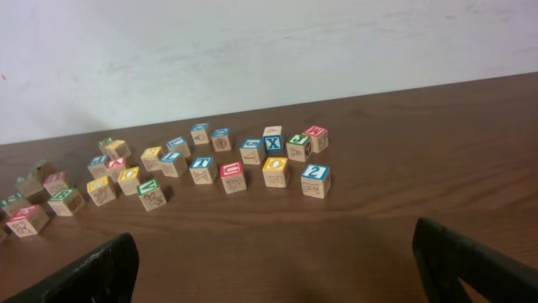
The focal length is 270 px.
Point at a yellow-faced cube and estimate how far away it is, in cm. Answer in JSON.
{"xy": [102, 192], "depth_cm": 41.2}
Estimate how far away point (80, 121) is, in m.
0.685
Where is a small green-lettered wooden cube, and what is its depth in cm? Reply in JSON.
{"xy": [150, 193], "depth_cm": 37.7}
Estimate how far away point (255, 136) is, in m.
0.518
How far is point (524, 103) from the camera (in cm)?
45.2
